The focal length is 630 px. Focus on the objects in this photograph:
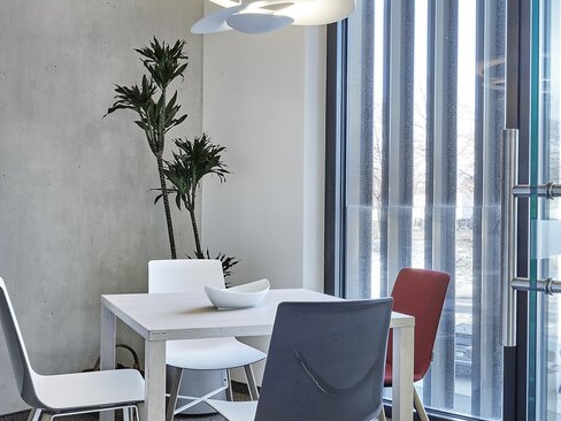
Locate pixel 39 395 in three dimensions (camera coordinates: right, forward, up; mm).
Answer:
(-850, 2199, -651)

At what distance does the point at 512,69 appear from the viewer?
316cm

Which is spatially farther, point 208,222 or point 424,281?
point 208,222

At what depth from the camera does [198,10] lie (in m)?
4.30

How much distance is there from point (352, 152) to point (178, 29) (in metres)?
1.44

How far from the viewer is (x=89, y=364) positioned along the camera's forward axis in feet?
12.1

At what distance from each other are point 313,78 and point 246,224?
3.37 ft

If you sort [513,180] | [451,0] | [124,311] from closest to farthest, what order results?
1. [513,180]
2. [124,311]
3. [451,0]

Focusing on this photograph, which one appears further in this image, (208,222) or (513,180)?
(208,222)

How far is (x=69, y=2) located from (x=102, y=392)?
2.35 m

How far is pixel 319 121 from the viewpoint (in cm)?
391

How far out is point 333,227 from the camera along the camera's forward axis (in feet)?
12.7

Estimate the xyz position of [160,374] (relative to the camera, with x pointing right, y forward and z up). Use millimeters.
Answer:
(-379, 1971, -516)

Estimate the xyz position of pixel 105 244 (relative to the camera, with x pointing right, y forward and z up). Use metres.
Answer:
(-1.05, 3.74, -0.20)

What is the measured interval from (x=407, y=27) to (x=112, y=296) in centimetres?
218

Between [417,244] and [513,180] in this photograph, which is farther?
[417,244]

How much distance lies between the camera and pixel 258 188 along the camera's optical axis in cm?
406

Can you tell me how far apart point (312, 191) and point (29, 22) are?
1.88m

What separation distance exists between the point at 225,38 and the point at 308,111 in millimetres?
873

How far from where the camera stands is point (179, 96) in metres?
4.18

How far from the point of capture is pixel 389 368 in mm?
2750

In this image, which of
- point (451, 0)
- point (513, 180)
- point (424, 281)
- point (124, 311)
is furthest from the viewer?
point (451, 0)

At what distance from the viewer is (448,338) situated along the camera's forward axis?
338 centimetres
